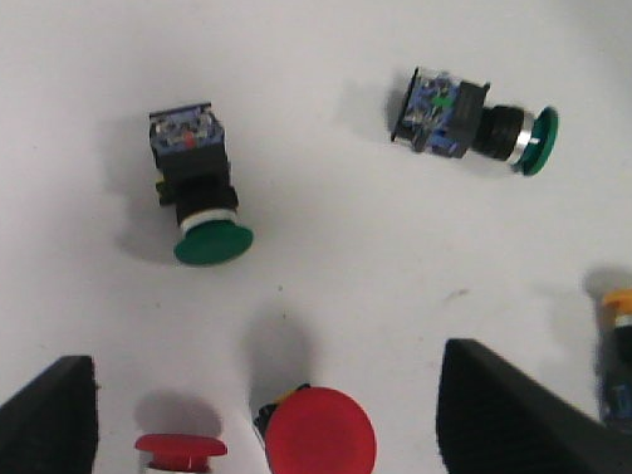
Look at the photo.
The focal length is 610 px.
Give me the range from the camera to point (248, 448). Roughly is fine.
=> Somewhere near 28 cm.
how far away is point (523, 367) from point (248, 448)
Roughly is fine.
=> About 14 cm apart.
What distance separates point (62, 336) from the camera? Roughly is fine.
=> Point (62, 336) sits about 28 cm away.
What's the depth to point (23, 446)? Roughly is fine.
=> Roughly 8 cm.
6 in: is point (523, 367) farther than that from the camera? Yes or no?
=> Yes.
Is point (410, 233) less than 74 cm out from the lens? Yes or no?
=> Yes.
